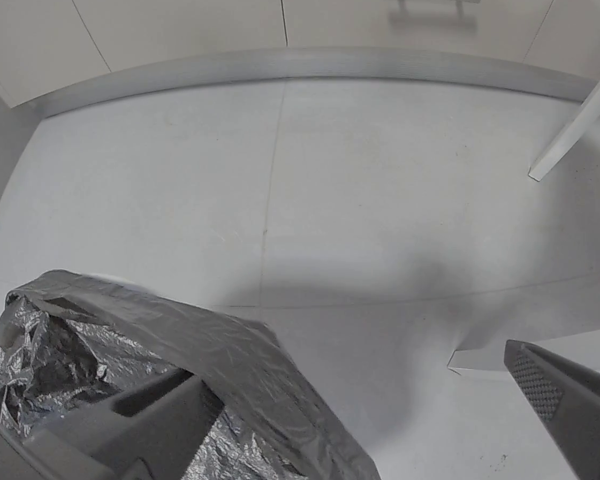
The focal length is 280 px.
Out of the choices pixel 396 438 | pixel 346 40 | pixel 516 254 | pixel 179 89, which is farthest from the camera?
pixel 179 89

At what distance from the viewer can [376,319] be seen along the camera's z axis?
13.59 inches

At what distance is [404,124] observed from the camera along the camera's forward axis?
457 mm

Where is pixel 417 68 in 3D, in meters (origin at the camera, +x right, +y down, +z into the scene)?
(0.228, -0.352, 0.464)

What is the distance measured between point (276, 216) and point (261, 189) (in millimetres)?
55

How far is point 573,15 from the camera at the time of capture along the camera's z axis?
22.3 centimetres

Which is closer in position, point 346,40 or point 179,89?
point 346,40

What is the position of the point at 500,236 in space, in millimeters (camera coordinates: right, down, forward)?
(303, 1, 352)

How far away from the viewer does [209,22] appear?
38.0cm

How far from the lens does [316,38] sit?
0.396 m

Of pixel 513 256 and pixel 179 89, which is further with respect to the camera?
pixel 179 89

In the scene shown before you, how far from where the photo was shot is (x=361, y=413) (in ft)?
1.004

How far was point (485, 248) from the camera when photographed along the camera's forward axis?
0.351m

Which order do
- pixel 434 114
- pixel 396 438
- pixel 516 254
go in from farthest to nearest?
pixel 434 114 > pixel 516 254 > pixel 396 438

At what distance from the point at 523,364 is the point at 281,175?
16.46 inches

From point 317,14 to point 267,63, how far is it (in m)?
0.172

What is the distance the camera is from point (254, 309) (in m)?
0.375

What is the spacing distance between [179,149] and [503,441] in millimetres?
694

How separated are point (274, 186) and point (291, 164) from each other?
4.8 centimetres

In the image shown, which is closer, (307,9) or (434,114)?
(307,9)

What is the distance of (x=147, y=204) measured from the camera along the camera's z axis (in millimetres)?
466

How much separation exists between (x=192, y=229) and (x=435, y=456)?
0.458 m

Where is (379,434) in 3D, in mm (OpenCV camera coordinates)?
(83, 239, 292)
